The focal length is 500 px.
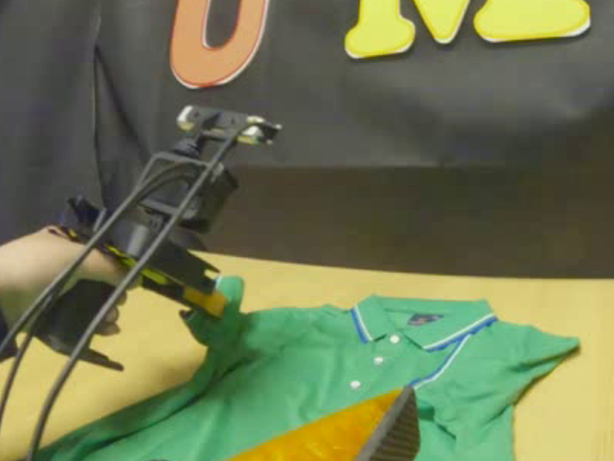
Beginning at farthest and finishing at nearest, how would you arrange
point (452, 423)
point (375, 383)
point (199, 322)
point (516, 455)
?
point (199, 322), point (375, 383), point (452, 423), point (516, 455)

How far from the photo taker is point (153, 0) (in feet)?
3.183

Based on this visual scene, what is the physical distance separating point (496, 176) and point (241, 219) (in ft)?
1.513

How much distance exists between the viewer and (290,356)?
0.506 meters

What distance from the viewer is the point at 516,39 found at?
0.507 m

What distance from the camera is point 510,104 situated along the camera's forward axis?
0.528 m

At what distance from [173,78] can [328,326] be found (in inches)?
25.71

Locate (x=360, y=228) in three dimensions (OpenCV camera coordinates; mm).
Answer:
(79, -3, 723)

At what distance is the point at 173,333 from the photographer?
24.98 inches

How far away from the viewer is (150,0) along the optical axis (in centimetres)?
97.7

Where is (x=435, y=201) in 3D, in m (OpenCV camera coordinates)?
(0.170, -0.044, 0.633)

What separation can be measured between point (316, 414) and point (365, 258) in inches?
14.44

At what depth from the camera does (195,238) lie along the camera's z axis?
97.5 cm

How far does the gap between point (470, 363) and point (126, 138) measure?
3.036 ft

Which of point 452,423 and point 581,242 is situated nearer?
point 452,423

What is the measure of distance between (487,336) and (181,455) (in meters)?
0.336

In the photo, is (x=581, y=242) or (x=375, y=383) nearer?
(x=375, y=383)

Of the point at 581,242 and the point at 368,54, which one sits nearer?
the point at 581,242

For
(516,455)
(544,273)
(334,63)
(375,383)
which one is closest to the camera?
(516,455)

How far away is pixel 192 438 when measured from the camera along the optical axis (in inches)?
16.05

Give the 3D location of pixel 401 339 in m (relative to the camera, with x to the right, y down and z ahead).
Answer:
(0.092, 0.128, 0.497)

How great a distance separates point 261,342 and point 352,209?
0.272 meters

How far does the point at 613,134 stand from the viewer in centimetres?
46.0
